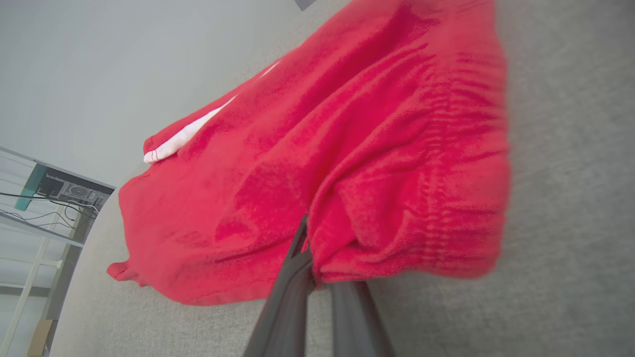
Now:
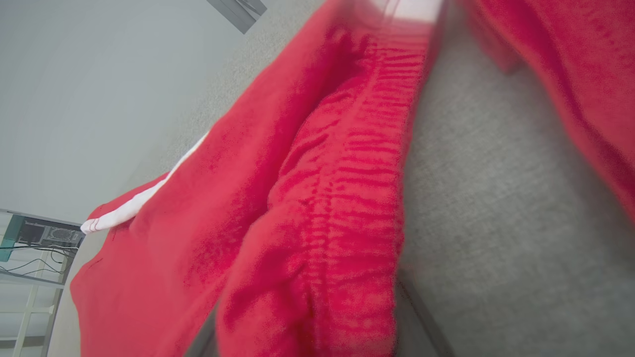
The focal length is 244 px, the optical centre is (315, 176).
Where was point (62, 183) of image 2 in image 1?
[92, 141]
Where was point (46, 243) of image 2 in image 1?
[63, 198]
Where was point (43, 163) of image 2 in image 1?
[78, 118]
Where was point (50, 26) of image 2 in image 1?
out of view
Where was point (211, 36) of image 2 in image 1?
[267, 13]
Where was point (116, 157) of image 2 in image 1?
[149, 123]
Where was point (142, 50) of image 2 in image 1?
[197, 17]
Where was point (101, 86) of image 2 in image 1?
[149, 48]
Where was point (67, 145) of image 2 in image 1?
[104, 103]
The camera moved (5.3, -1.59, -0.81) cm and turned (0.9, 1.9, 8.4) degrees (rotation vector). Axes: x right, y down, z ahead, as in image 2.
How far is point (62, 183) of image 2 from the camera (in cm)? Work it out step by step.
Match in image 1: (92, 141)
Lens distortion: too large to triangulate
Estimated depth ≈ 68.7 cm
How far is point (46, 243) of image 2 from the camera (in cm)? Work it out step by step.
Match in image 1: (63, 198)
Lens distortion: too large to triangulate
Estimated depth ≈ 104.5 cm
